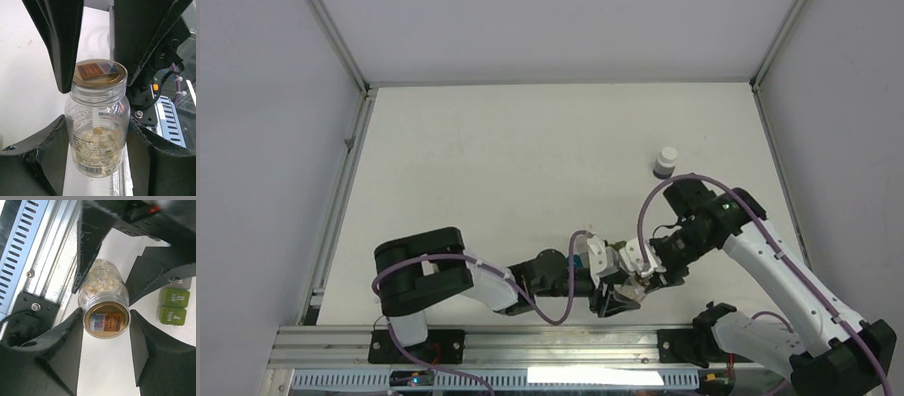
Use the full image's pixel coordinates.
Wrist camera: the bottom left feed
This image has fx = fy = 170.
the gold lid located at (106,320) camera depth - 13.8 cm
